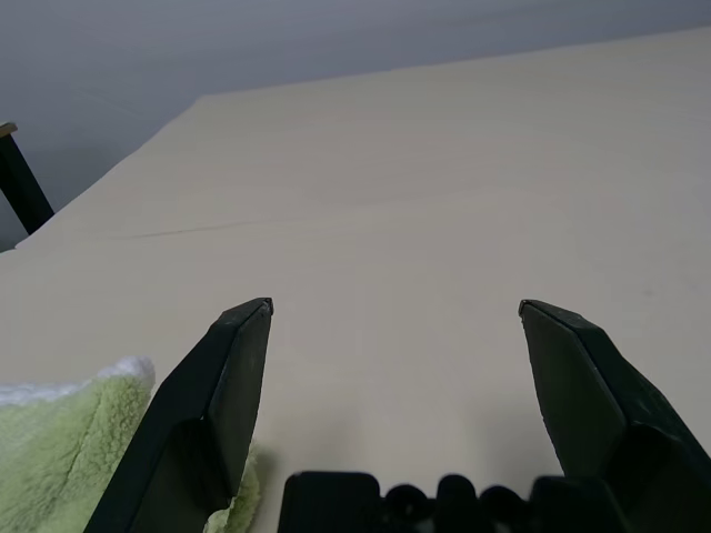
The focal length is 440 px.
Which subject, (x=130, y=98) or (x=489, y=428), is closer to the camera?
(x=489, y=428)

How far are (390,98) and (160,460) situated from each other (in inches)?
26.22

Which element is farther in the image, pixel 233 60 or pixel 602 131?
pixel 233 60

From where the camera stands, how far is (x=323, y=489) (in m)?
0.06

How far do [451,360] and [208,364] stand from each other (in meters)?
0.15

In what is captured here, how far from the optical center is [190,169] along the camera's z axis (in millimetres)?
520

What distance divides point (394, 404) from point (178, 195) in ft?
1.17

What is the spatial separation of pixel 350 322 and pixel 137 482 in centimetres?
18.2

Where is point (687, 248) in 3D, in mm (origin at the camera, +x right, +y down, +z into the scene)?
(197, -13, 257)

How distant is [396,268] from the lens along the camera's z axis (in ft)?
0.93

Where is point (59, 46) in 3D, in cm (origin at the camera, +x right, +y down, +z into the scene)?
(-64.7, -48.8, 94.0)

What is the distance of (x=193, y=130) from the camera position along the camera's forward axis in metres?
0.69

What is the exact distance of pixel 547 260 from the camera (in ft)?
0.87

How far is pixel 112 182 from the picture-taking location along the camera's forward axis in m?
0.53

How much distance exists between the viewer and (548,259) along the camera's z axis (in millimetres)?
267

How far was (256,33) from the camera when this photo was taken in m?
0.86

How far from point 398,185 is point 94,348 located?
0.26 meters

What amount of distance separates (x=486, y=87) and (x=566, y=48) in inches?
10.98

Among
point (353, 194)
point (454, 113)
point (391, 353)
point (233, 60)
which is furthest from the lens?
point (233, 60)

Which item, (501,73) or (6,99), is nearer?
(501,73)

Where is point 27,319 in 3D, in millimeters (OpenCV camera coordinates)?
(-225, 34, 296)

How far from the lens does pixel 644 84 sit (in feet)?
1.75

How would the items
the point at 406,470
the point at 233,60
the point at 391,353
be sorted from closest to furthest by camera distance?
the point at 406,470, the point at 391,353, the point at 233,60
